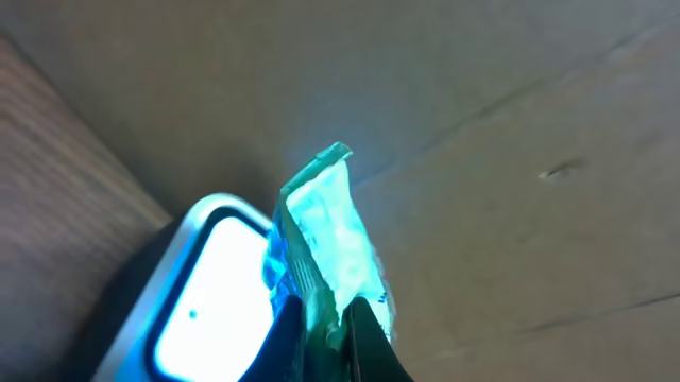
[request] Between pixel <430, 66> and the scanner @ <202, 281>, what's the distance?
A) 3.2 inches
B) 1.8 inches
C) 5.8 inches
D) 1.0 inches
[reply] C
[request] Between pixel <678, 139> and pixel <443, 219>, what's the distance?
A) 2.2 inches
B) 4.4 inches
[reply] B
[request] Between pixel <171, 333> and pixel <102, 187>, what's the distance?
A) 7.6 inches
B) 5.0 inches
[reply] B
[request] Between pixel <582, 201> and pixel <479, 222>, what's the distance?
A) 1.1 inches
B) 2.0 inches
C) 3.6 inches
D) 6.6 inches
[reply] B
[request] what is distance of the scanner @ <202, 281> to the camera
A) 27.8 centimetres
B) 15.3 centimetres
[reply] B
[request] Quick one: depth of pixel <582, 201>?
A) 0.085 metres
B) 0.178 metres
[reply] B
